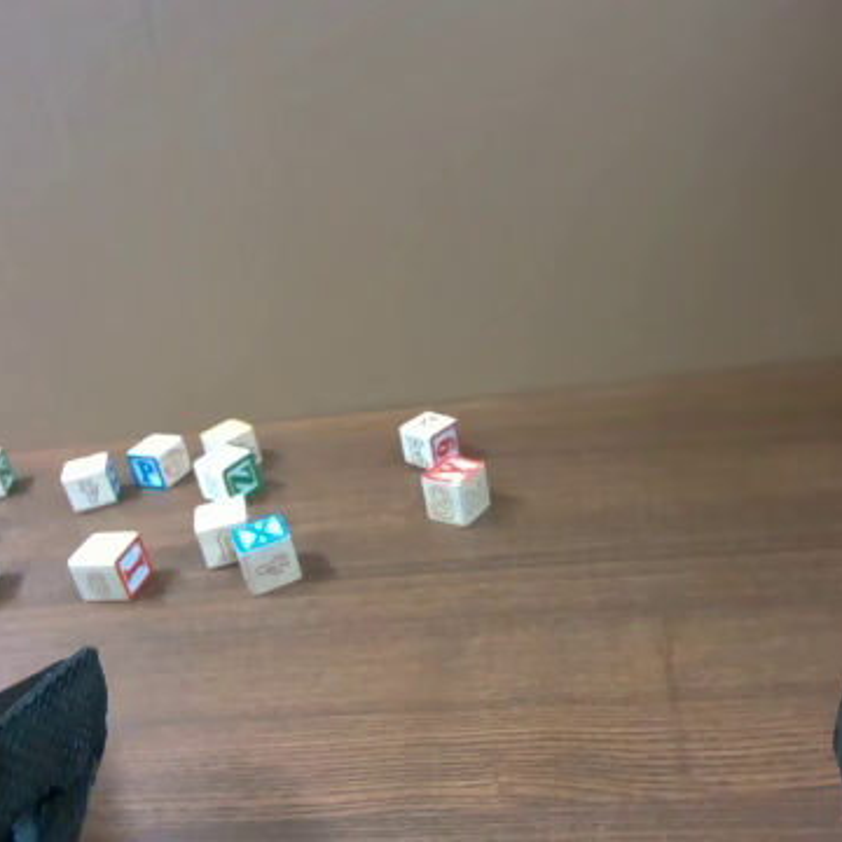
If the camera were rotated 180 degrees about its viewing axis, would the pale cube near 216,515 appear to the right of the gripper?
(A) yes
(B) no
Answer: (A)
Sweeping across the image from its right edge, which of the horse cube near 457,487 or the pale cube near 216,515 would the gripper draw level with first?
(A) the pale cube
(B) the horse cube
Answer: (B)
